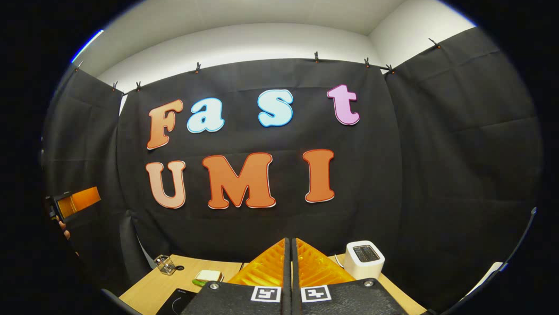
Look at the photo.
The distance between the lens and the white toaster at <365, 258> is 45.1 cm.
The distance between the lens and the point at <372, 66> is 91.4 cm.
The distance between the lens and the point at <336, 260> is 64.5 cm.
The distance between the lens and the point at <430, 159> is 62.7 cm.
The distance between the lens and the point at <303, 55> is 113.0 cm.
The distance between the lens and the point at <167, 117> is 84.5 cm.
